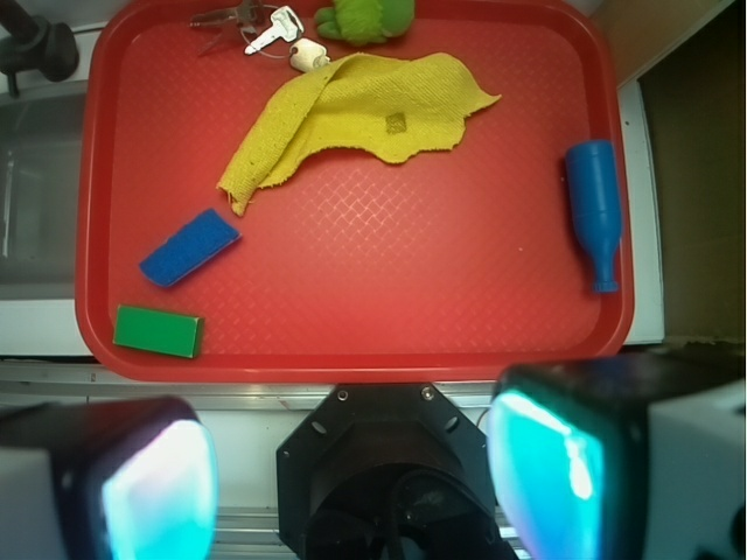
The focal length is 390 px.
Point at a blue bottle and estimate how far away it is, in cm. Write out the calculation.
Position in the image: (595, 210)
Endpoints: (587, 142), (606, 292)
Size in the image = sqrt((606 - 587)^2 + (292 - 142)^2) = 151 px
True size: about 12.1 cm
Depth = focal length * true size / size in the image = 390 * 12.1 / 151 = 31.3 cm
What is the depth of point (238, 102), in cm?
32.0
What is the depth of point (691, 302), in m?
0.302
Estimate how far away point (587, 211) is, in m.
0.296
